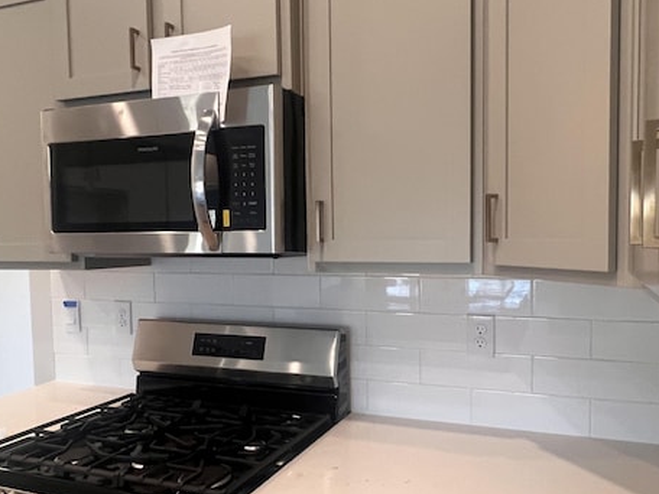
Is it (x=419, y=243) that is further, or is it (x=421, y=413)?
(x=421, y=413)

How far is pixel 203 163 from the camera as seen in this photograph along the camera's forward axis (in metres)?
1.35

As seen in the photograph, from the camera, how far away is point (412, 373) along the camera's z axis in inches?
64.3

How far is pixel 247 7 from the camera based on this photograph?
142 cm

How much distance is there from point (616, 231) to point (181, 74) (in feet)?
3.63

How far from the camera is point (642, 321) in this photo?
4.45 feet

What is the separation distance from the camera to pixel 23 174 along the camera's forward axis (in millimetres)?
1847

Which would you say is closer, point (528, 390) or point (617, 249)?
point (617, 249)

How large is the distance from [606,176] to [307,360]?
1.00 metres

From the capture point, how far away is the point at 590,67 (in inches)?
39.4

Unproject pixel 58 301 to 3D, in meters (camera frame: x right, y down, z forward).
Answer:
(-1.03, 0.21, 2.21)

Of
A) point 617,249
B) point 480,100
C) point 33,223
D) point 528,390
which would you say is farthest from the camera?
point 33,223

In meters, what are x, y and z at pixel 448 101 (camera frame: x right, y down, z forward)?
(0.28, -0.33, 1.27)

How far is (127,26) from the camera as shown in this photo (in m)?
1.56

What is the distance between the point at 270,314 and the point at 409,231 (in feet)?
2.20

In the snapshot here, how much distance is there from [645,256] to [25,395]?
6.95ft

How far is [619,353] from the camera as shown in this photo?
1.39 m

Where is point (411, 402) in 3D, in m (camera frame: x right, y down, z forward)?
(0.25, 0.47, 1.64)

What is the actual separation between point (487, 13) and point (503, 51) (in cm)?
11

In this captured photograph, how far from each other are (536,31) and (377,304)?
2.87 feet

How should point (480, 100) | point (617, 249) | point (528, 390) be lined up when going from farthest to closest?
point (528, 390)
point (480, 100)
point (617, 249)

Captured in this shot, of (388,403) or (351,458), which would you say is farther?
(388,403)

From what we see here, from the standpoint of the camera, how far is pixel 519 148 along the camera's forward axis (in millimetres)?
1153
